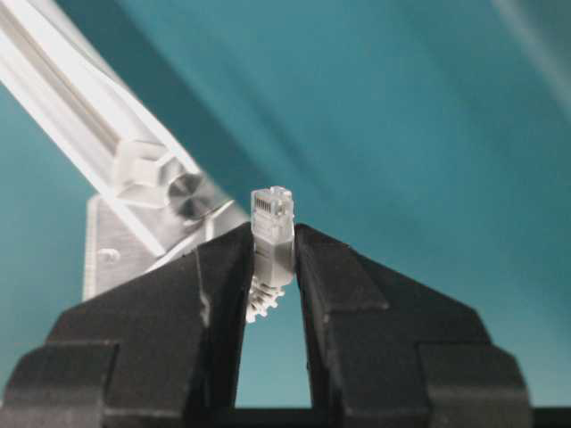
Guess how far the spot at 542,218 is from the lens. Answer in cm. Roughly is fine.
24
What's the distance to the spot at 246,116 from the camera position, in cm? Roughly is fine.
23
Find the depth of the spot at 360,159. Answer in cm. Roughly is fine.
23
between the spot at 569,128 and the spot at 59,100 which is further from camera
spot at 569,128
